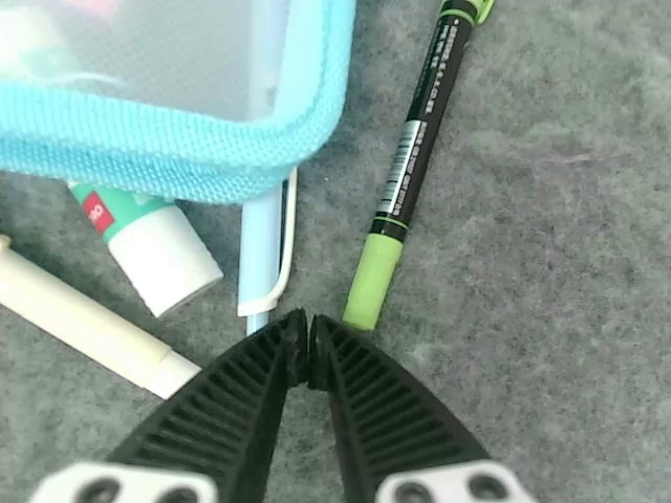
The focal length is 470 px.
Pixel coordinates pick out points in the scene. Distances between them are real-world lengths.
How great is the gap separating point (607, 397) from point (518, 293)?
42 millimetres

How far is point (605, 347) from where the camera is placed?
0.147 meters

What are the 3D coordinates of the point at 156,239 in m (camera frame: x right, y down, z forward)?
(-0.047, -0.003, 0.118)

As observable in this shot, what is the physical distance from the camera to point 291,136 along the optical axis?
0.109 meters

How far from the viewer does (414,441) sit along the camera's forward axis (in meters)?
0.085

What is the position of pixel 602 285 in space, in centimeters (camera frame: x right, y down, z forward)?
(8.1, 1.1, 14.9)

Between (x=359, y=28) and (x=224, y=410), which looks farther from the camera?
(x=359, y=28)

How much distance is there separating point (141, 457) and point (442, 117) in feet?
0.394

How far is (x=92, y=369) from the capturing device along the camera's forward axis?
129 millimetres

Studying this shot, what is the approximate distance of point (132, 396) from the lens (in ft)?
0.426

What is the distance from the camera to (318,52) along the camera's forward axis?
11.4 cm

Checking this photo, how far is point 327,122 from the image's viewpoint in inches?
4.51

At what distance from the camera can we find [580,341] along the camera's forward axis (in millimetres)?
146

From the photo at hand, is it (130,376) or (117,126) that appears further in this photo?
(130,376)

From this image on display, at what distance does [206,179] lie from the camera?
0.112m

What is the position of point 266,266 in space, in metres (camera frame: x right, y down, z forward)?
(-0.022, 0.004, 0.134)

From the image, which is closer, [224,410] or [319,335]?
[224,410]

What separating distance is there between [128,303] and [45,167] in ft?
0.137

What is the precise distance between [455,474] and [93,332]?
0.324ft

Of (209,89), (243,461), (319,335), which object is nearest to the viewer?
(243,461)

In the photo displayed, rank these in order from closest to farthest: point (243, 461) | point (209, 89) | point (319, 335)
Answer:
point (243, 461) → point (319, 335) → point (209, 89)

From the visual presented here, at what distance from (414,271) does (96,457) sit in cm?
10.2

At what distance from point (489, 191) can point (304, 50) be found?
0.229 ft
